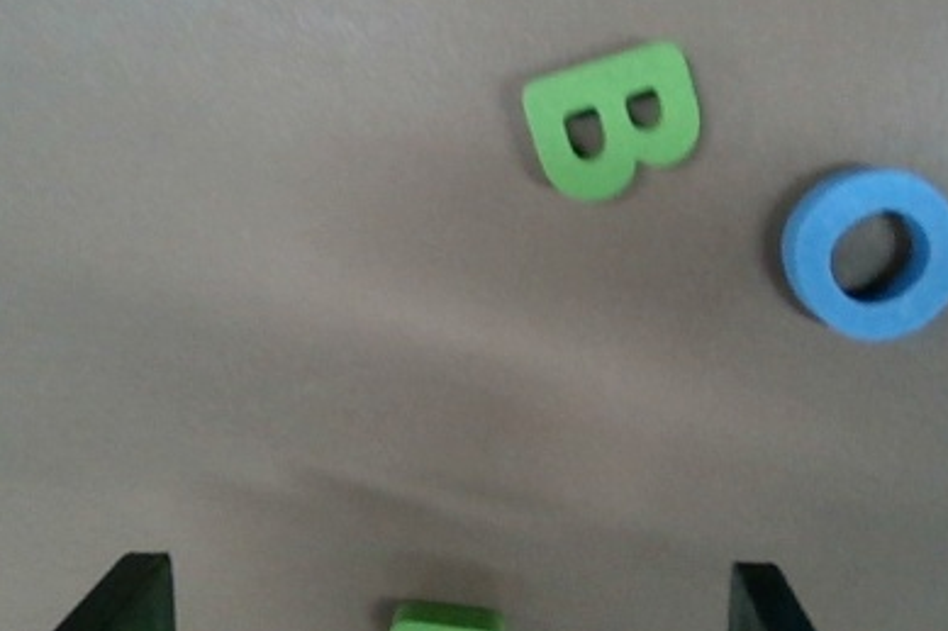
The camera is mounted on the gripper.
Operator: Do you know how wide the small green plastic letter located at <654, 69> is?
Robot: 3.1 centimeters
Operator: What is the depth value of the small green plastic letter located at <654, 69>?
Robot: 17.5 centimeters
